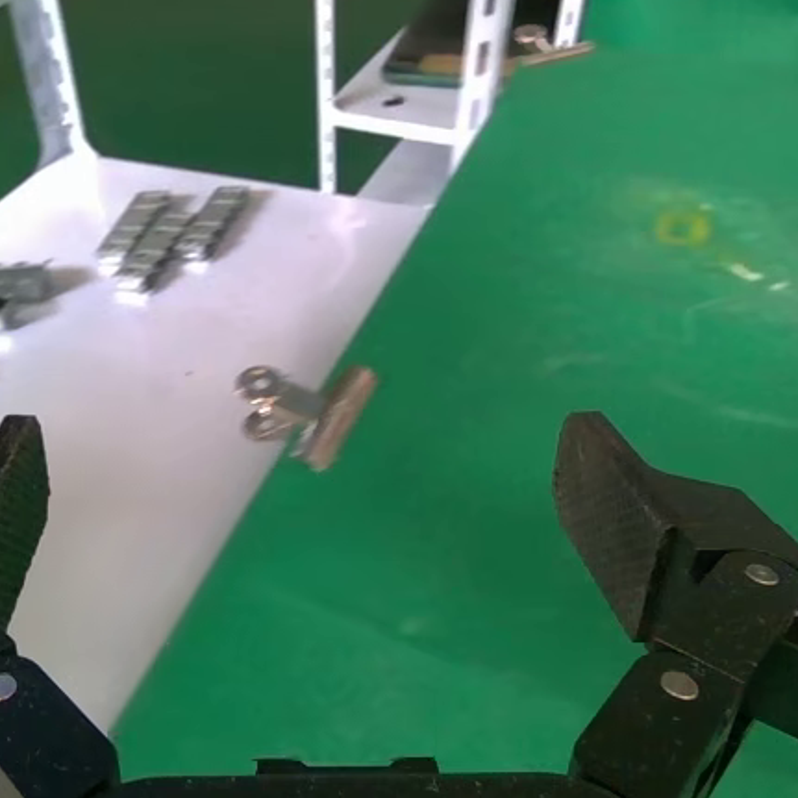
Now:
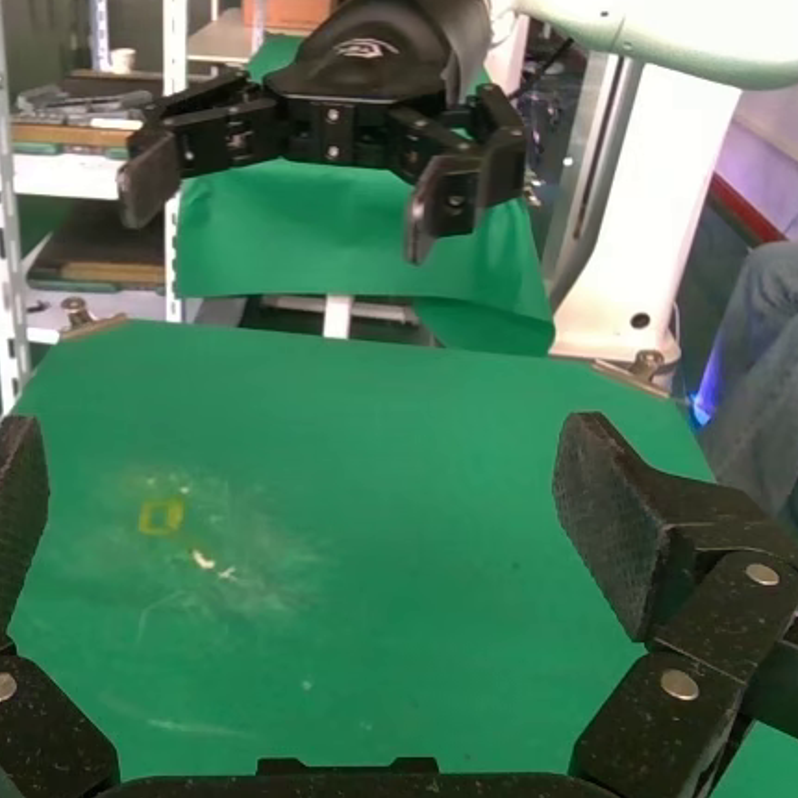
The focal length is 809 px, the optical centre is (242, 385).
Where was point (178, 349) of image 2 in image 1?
[659, 75]
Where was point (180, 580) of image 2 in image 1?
[723, 287]
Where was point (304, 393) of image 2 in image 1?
out of view
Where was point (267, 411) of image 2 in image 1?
[794, 136]
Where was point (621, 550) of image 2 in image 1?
on the gripper
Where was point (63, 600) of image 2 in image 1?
[589, 292]
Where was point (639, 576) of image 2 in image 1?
on the gripper
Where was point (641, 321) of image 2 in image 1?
out of view
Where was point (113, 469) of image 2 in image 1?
[615, 181]
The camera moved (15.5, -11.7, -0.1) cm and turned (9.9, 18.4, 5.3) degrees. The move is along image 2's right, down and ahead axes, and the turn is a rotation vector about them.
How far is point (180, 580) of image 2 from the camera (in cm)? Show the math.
Match in image 1: (723, 287)
Lens distortion: small
Without the rotation = (723, 287) rotated by (-9.9, -18.4, -5.3) degrees = (413, 404)
Disparity in x = 413 - 180 = 233 px
Pixels from centre = 413 - 242 = 171 px
Depth = (focal length * move right - pixels from centre * move ahead) / disparity = (809 * 15.5 - 171 * (-0.1)) / 233 = (12539.5 - (-17.1)) / 233 = 12556.6 / 233 = 53.9 cm
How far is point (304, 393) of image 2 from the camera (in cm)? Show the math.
Match in image 1: out of view, so can't triangulate
Depth by eye ~ 71.2 cm
